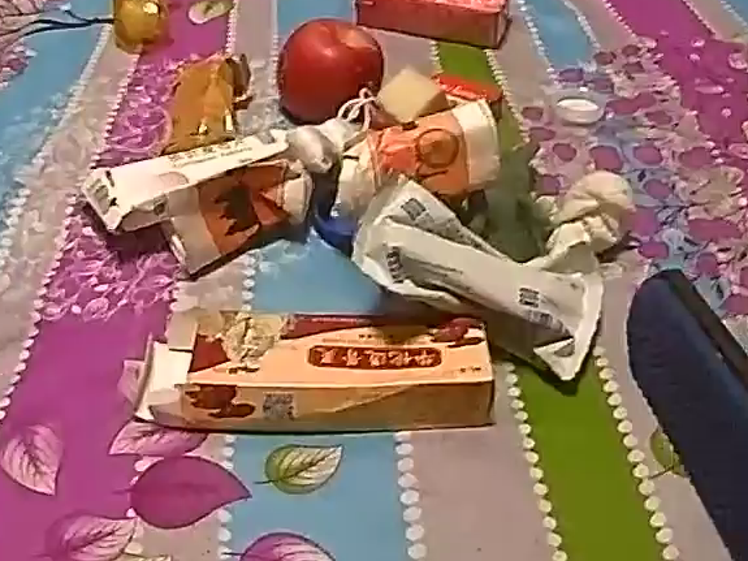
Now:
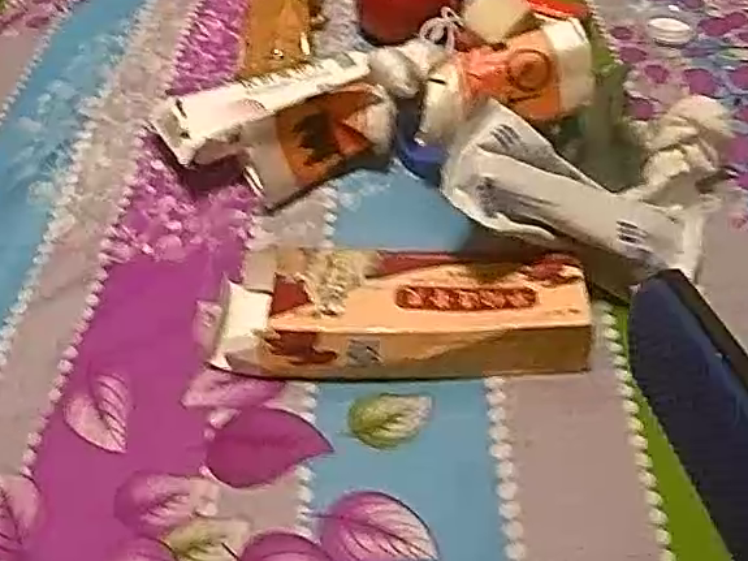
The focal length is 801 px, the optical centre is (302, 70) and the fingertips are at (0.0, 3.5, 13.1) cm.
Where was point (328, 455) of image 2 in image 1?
[246, 500]
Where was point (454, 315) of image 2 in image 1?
[364, 373]
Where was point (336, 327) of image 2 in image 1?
[253, 382]
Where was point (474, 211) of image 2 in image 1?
[382, 278]
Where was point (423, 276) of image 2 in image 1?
[335, 337]
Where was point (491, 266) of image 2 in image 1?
[399, 328]
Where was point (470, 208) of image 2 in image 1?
[379, 275]
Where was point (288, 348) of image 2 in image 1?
[207, 401]
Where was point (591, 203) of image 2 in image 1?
[495, 271]
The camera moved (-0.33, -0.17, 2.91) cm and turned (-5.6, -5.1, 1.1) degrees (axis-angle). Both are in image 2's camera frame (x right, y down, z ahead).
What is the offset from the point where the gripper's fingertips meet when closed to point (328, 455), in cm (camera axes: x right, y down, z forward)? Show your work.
Same point in image 1: (246, 500)
Lens distortion: too large to triangulate
Depth ≈ 29.9 cm
Right of the camera ≈ 1.1 cm
Down from the camera ≈ 15.7 cm
From the fingertips = (right, down, depth) − fingertips = (1.1, 15.7, 29.9) − (0.0, 3.5, 13.1) = (1.1, 12.2, 16.8) cm
Would the fingertips close on that exact spot? no
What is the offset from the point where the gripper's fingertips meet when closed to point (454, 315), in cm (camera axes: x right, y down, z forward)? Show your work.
Same point in image 1: (364, 373)
Lens distortion: too large to triangulate
Depth ≈ 33.0 cm
Right of the camera ≈ 6.6 cm
Down from the camera ≈ 10.6 cm
From the fingertips = (right, down, depth) − fingertips = (6.6, 10.6, 33.0) − (0.0, 3.5, 13.1) = (6.6, 7.1, 19.9) cm
Would the fingertips close on that exact spot? no
